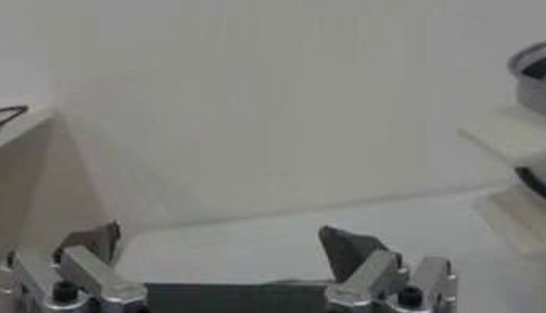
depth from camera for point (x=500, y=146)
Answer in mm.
323 millimetres
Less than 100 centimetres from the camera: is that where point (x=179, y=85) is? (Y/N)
Y
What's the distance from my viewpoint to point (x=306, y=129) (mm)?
707 millimetres
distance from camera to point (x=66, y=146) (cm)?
72.0 centimetres
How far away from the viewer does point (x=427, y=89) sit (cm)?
69.0 centimetres
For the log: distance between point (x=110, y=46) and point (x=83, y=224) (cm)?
26.6 centimetres
